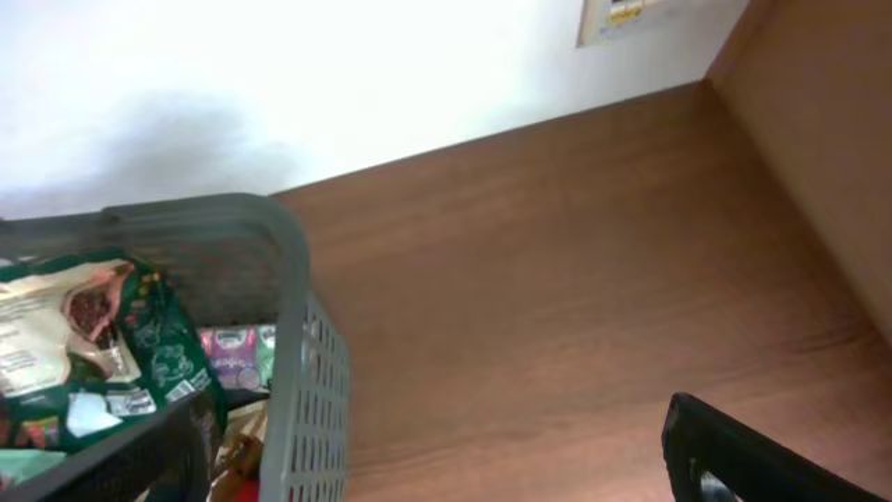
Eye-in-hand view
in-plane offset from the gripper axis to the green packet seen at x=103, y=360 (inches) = 11.8 left, then 7.2 down
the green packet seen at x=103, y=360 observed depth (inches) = 15.6
